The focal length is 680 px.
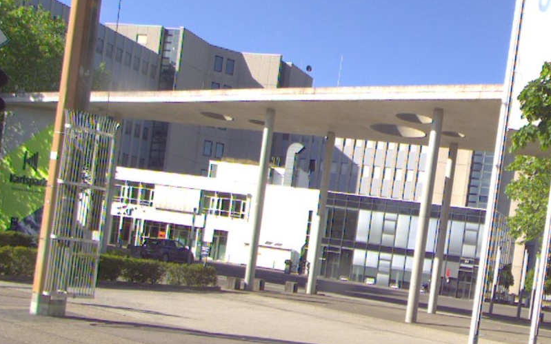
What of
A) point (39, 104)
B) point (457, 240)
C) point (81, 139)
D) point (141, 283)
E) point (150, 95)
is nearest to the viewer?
point (81, 139)

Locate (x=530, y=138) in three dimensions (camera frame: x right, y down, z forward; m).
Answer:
(2.90, -0.40, 7.57)

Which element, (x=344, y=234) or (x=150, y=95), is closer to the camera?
(x=150, y=95)

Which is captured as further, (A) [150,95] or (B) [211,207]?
(B) [211,207]

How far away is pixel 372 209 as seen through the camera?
209 feet

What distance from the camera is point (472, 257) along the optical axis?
192 ft

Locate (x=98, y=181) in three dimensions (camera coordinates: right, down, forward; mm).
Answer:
(-2957, 224, 12704)

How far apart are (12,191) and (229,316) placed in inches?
1117

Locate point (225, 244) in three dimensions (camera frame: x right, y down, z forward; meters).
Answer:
(-5.56, 8.00, 80.06)

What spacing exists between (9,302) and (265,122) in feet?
67.5

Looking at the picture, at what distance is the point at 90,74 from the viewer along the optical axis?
13.3 metres

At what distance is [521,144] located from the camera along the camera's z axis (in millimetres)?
7656

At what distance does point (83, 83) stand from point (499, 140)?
730 cm

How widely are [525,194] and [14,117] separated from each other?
29601mm

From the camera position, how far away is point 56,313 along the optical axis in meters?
12.8

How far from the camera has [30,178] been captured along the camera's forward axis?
43.0 m

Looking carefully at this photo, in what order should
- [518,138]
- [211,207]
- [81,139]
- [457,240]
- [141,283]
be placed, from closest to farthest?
[518,138]
[81,139]
[141,283]
[457,240]
[211,207]

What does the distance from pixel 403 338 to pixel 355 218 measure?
53.9 m

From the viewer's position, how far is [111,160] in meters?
12.9

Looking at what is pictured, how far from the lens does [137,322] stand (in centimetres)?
1393

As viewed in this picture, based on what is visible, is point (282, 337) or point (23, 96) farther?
point (23, 96)

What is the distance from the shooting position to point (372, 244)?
63.1m

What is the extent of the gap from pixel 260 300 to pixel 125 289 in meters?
5.12
